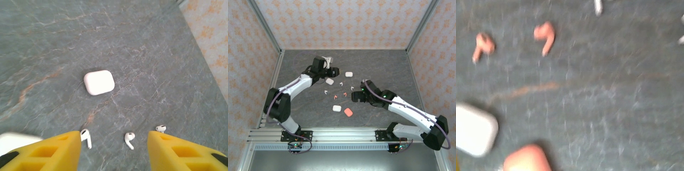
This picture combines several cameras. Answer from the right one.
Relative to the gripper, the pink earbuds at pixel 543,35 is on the left.
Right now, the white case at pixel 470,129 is 0.197 metres from the gripper tips.
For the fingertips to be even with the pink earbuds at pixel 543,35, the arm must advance 0.177 metres.
